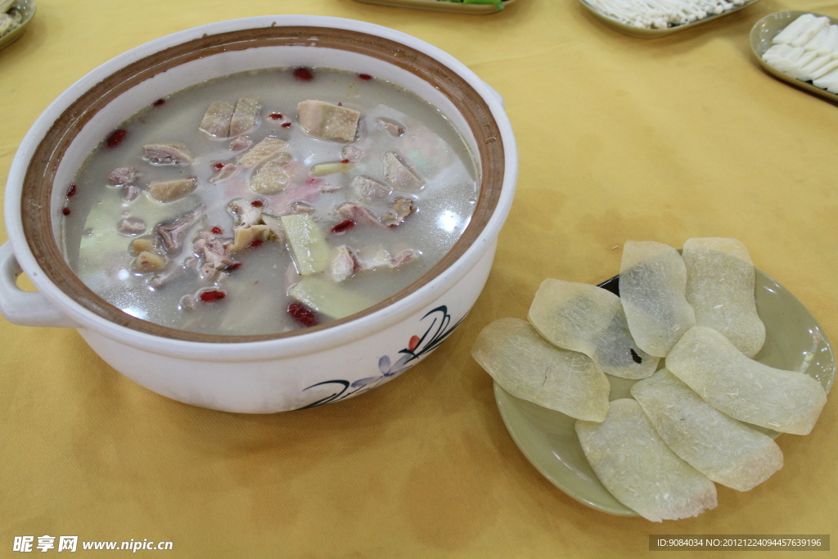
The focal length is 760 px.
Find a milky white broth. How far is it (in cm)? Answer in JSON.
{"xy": [271, 255], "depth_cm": 46.6}
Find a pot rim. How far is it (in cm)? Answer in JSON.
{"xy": [299, 338], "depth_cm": 36.4}
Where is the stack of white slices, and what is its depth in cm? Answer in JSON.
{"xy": [670, 396], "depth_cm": 44.6}
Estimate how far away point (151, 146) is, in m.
0.525
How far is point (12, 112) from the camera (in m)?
0.674
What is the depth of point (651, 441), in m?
0.430
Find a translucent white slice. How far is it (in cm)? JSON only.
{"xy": [745, 383], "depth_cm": 44.4}
